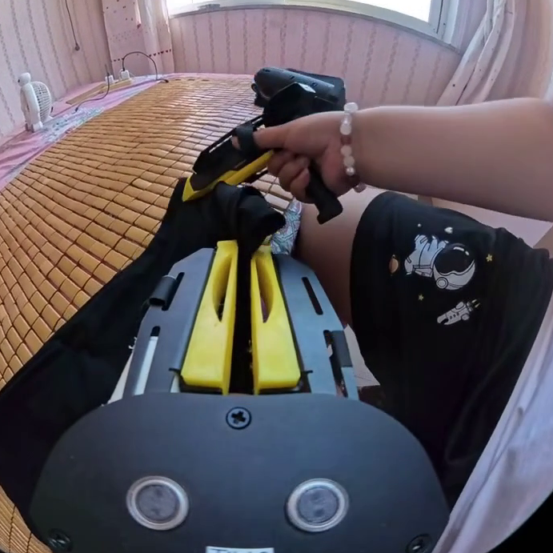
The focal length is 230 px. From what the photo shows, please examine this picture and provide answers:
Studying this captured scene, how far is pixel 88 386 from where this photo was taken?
6.71 inches

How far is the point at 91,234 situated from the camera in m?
0.27

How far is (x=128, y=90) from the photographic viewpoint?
640 mm

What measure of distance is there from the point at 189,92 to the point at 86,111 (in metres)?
0.49

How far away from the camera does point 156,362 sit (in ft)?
0.20

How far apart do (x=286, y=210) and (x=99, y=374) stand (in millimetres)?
327

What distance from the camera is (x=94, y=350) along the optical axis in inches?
7.51

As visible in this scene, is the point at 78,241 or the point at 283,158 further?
the point at 78,241

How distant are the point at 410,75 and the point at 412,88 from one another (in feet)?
0.26

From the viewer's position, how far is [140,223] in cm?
28.6

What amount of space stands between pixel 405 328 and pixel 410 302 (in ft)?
0.08

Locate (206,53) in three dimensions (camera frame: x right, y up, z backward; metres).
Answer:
(-0.425, 1.482, -0.969)

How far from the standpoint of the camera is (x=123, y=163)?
35.7cm

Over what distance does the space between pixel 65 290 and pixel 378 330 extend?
15.64 inches

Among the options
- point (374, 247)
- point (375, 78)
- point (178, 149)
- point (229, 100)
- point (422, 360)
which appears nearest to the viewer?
point (422, 360)

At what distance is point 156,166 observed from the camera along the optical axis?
1.165 ft

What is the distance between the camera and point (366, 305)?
243mm

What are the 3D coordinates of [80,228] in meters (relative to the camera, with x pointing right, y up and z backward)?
(-0.318, 0.068, -0.271)

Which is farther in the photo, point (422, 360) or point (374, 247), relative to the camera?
point (374, 247)

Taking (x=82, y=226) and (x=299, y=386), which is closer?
(x=299, y=386)

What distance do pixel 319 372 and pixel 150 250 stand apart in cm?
26.1

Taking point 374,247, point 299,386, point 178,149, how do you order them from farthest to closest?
point 178,149 → point 374,247 → point 299,386

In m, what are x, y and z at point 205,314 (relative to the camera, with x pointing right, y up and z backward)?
(-0.026, -0.014, -0.080)
